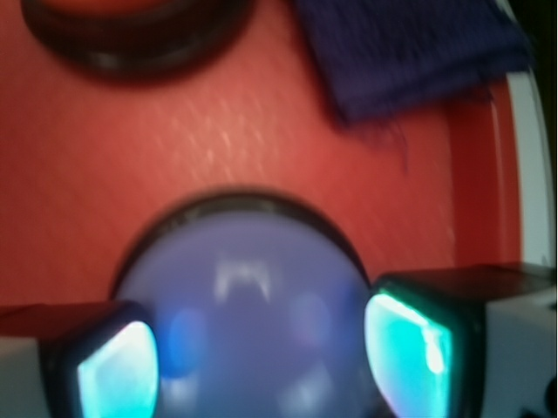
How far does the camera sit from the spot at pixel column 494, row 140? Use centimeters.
9.5 cm
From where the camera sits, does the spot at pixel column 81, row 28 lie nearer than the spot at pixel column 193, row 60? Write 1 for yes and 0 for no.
1
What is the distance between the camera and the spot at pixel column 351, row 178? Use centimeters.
10.6 cm
